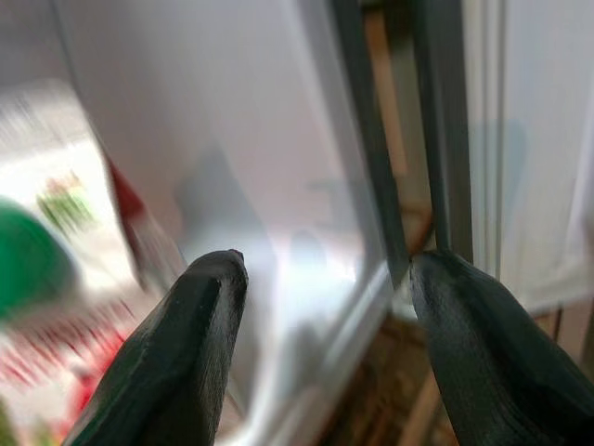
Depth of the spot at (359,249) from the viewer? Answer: 0.181 m
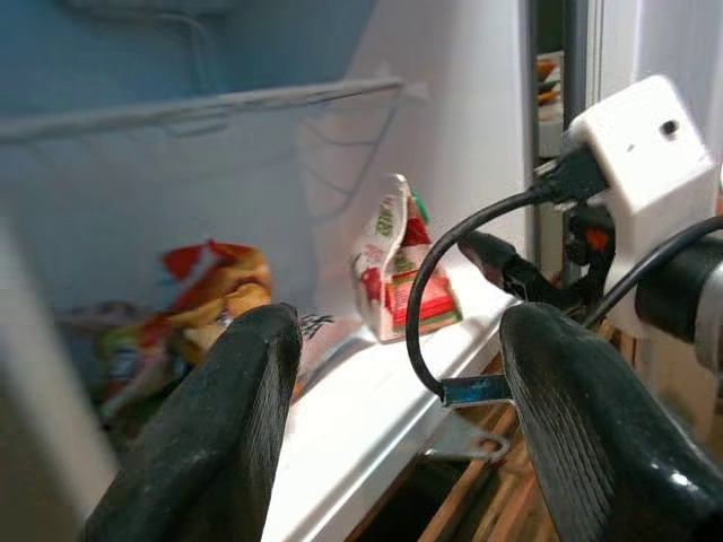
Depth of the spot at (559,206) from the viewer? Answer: 0.182 m
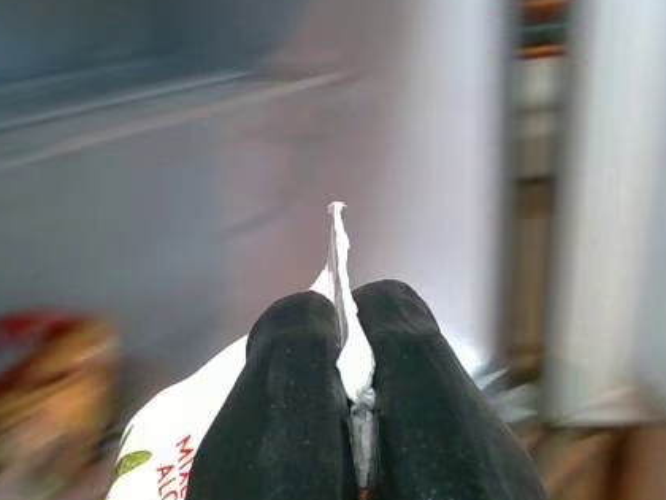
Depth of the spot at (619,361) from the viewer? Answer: 0.383 m
